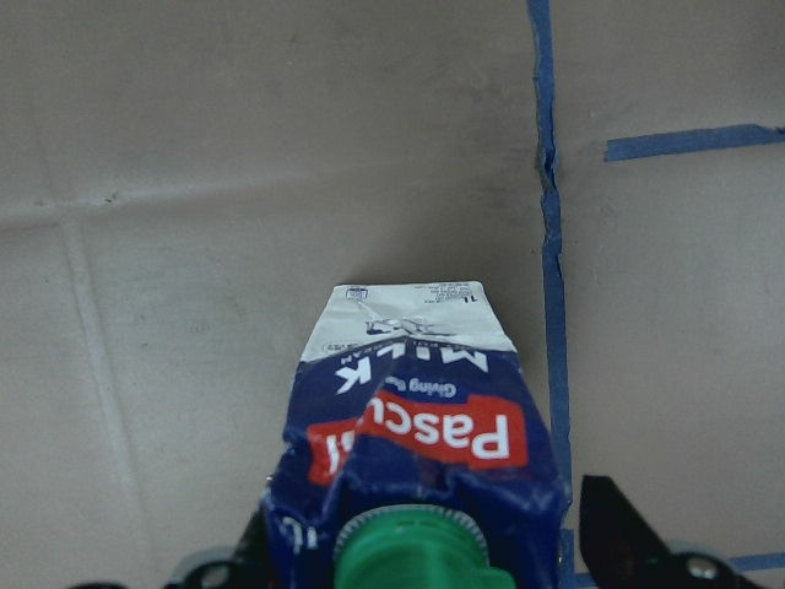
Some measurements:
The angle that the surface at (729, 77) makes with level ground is 0 deg.
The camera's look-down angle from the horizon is 78 deg.
